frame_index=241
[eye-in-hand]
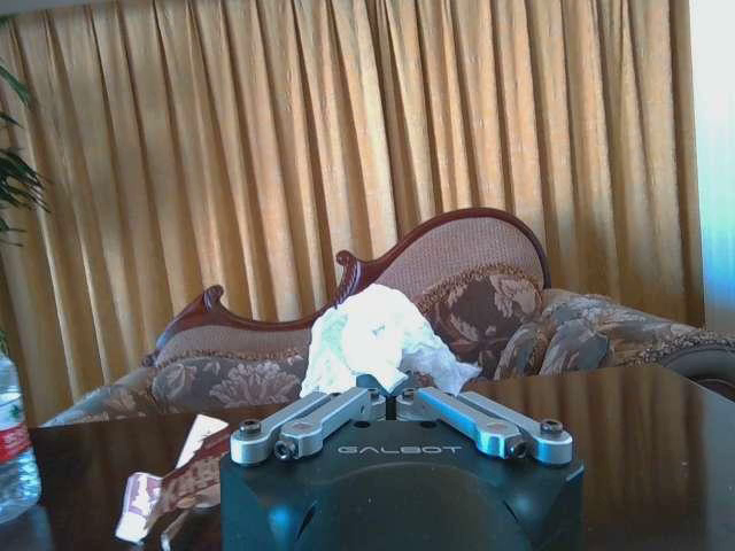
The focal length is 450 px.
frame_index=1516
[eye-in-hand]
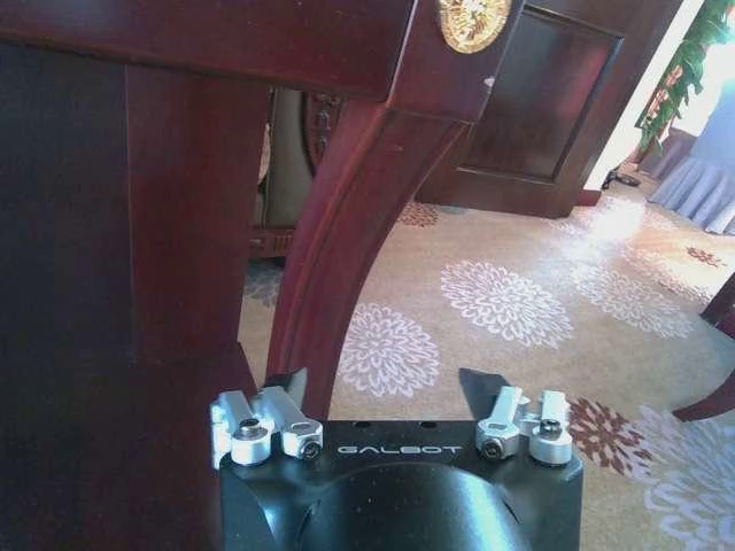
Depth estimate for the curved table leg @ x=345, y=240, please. It's roughly 0.35 m from the lens.
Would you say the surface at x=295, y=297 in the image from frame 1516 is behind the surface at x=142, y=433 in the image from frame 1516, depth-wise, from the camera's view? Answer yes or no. No
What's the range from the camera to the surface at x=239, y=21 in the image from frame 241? The camera is 2.24 m from the surface at x=239, y=21 in the image from frame 241.
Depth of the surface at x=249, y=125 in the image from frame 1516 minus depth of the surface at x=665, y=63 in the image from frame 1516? Something like -1.57 m.
